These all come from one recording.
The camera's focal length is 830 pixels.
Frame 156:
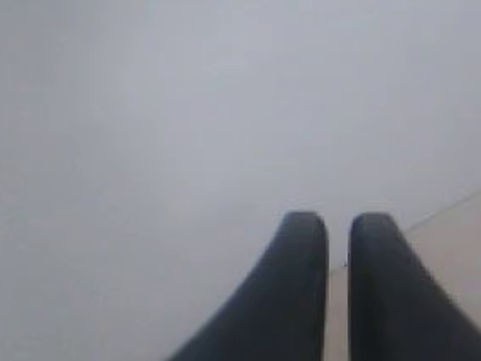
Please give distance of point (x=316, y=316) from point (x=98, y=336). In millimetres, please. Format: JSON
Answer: {"estimate_mm": 447}
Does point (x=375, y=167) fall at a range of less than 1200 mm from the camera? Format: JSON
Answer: {"estimate": true}
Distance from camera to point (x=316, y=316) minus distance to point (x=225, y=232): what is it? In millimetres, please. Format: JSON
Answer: {"estimate_mm": -450}
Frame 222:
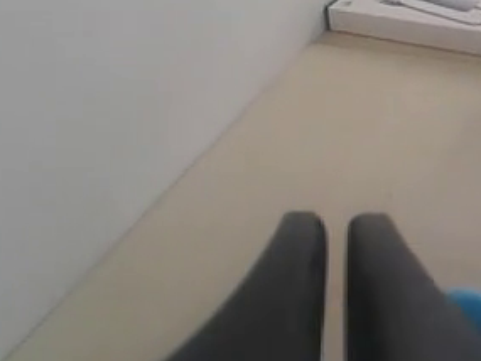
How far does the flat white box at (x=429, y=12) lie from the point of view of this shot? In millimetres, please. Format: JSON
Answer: {"estimate_mm": 677}
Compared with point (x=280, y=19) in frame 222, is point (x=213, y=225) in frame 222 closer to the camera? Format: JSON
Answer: {"estimate": true}
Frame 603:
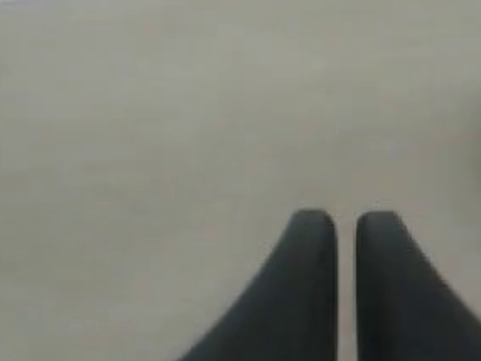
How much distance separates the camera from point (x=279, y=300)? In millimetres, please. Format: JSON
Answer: {"estimate_mm": 89}
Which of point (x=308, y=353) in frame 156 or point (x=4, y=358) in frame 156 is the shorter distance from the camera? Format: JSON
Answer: {"estimate": "point (x=308, y=353) in frame 156"}
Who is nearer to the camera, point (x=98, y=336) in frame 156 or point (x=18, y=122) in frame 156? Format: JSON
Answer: {"estimate": "point (x=18, y=122) in frame 156"}
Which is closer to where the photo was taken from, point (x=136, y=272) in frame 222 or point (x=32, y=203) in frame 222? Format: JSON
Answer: {"estimate": "point (x=32, y=203) in frame 222"}
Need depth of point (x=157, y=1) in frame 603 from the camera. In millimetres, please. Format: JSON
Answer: {"estimate_mm": 628}
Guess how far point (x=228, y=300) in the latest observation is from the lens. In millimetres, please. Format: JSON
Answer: {"estimate_mm": 395}
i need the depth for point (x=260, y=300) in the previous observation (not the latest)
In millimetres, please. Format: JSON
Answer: {"estimate_mm": 89}
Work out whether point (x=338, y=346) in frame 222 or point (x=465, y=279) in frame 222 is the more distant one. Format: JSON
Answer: {"estimate": "point (x=465, y=279) in frame 222"}
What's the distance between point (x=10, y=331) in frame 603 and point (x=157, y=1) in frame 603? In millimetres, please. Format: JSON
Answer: {"estimate_mm": 310}
